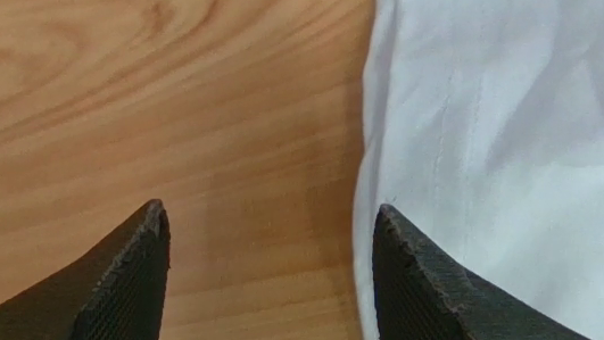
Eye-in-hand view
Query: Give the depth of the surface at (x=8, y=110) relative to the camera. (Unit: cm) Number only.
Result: 19.2
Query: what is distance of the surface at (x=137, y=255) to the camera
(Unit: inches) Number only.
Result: 4.6
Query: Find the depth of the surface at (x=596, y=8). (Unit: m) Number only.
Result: 0.169
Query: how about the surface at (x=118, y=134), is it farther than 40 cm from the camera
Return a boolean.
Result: False
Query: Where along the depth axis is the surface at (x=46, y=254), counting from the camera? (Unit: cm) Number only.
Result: 19.2
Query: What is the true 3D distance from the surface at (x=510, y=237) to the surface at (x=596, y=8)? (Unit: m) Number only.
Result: 0.056
